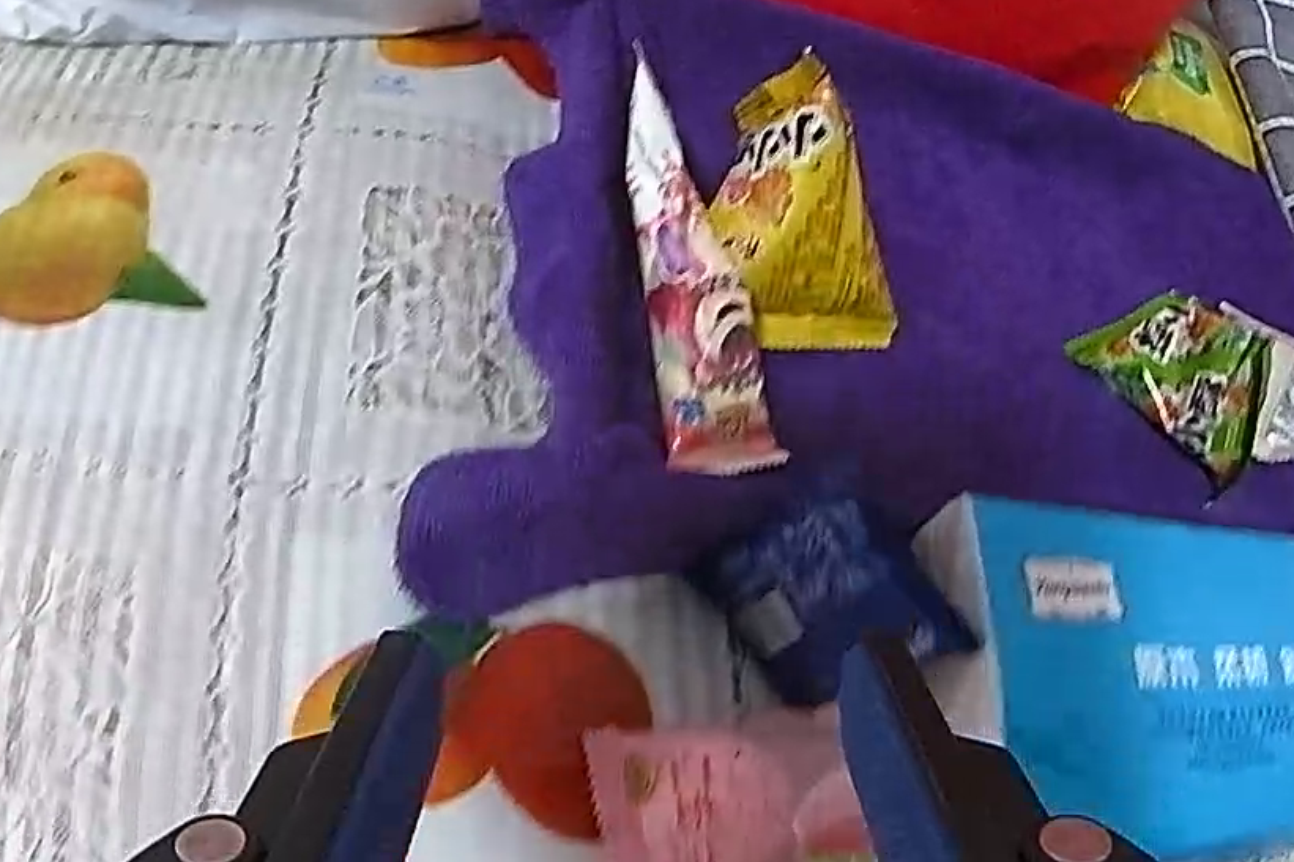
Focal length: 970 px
What's the overall length of the yellow snack packet at (x=793, y=199)?
Answer:
8.4 centimetres
What's farther from the viewpoint: the pink candy packet at (x=714, y=818) or the yellow snack packet at (x=793, y=199)?
Answer:
The yellow snack packet
Planning a pinch grasp on the yellow snack packet at (x=793, y=199): how wide is it?
Answer:
4.4 centimetres
Estimate the true distance between the pink candy packet at (x=714, y=818) and the yellow snack packet at (x=793, y=199).
Answer:
16.2 centimetres
Camera distance of the purple towel?
Answer:
36.0 centimetres
